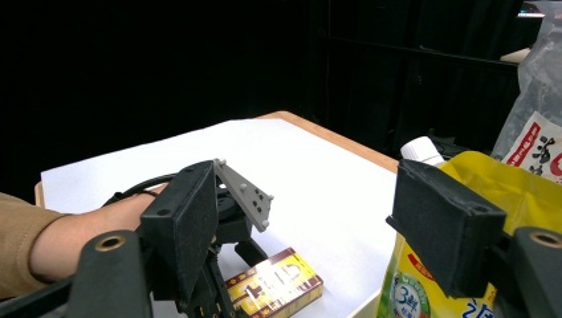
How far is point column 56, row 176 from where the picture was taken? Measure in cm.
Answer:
51.1cm
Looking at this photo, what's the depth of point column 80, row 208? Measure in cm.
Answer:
43.8cm
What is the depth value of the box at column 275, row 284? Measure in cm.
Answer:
29.7cm
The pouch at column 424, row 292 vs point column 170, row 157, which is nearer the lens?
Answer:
the pouch at column 424, row 292
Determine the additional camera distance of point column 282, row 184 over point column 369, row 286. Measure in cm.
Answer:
17.1cm
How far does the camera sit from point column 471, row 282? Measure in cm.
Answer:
7.2cm
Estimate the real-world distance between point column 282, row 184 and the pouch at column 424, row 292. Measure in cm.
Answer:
31.4cm
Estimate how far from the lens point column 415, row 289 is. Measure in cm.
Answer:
20.3cm
